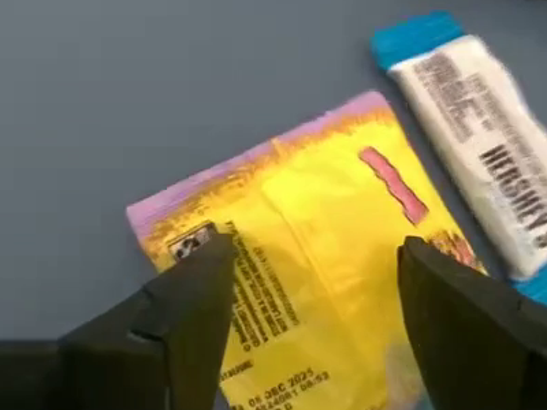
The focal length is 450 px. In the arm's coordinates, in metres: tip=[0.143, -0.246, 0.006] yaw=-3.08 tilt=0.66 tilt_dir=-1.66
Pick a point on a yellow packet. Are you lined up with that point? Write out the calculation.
Yellow packet: pixel (316, 213)
Where the gripper would land if lowered vertically: (319, 255)
Offset right in the picture ≈ 0.000 m
Offset up in the picture ≈ 0.010 m
Picture right, in the arm's axes = (cos(yaw), sin(yaw)) = (cos(-3.08), sin(-3.08)) = (-0.998, -0.062)
Picture up, in the arm's axes = (-sin(yaw), cos(yaw)) = (0.062, -0.998)
Move = offset right · picture right + offset up · picture up = 0.000 · (-0.998, -0.062) + 0.010 · (0.062, -0.998) = (0.001, -0.010) m
Goal = tip + move = (0.143, -0.246) + (0.001, -0.010) = (0.144, -0.256) m
Length of the move = √(0.001² + (-0.010)²) = 0.010 m
Lined up (within 0.02 m)? 0.010 < 0.02, so yes
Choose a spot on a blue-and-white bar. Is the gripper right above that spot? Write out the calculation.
Blue-and-white bar: pixel (495, 187)
Where the gripper would land if lowered vertically: (319, 255)
Offset right in the picture ≈ 0.048 m
Offset up in the picture ≈ 0.018 m
Picture right, in the arm's axes = (cos(yaw), sin(yaw)) = (cos(-3.08), sin(-3.08)) = (-0.998, -0.062)
Picture up, in the arm's axes = (-sin(yaw), cos(yaw)) = (0.062, -0.998)
Move = offset right · picture right + offset up · picture up = 0.048 · (-0.998, -0.062) + 0.018 · (0.062, -0.998) = (-0.047, -0.021) m
Goal = tip + move = (0.143, -0.246) + (-0.047, -0.021) = (0.096, -0.267) m
Length of the move = √((-0.047)² + (-0.021)²) = 0.051 m
Lined up (within 0.02 m)? 0.051 ≥ 0.02, so no
